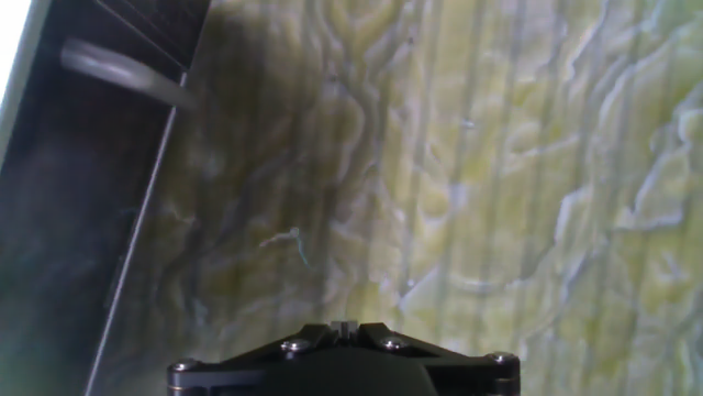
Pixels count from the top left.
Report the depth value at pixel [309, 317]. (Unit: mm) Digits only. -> 470
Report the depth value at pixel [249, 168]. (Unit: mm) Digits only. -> 455
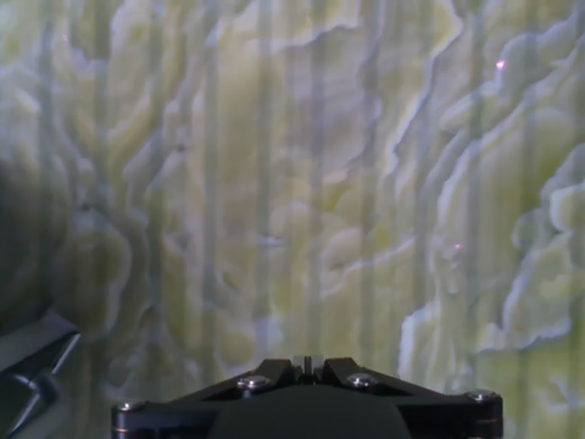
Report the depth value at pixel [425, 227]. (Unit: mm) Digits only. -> 406
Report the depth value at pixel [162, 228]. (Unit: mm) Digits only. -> 410
